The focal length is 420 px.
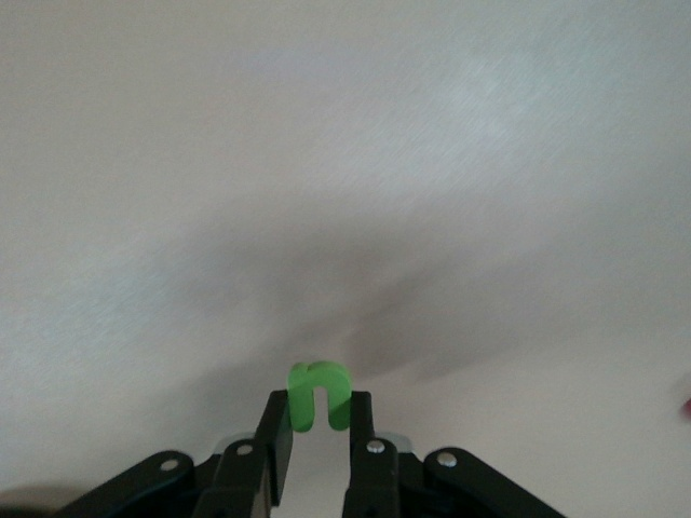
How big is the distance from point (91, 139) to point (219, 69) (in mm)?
68

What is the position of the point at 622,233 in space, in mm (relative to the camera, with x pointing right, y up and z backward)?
(116, 11, -175)

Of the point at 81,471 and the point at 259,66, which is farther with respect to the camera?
the point at 81,471

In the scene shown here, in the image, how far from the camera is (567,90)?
16.8 centimetres

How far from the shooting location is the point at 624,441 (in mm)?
188

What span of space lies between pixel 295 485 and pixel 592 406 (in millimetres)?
144

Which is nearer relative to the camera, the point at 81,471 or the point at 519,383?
the point at 519,383

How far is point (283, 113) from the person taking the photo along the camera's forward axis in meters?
0.179

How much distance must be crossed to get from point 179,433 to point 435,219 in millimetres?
161

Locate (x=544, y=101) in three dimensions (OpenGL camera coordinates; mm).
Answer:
(81, 65, -170)

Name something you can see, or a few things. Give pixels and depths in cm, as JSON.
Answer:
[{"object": "green letter", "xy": [338, 383], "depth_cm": 15.0}]

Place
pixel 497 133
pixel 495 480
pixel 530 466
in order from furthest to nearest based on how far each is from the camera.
1. pixel 530 466
2. pixel 497 133
3. pixel 495 480

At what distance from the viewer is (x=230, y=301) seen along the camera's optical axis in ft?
0.634

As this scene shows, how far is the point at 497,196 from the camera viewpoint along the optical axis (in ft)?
0.580

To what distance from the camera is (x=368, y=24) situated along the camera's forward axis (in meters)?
0.171

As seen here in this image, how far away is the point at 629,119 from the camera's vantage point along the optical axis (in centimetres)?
16.8

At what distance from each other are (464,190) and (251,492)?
0.138m

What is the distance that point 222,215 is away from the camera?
0.188 meters
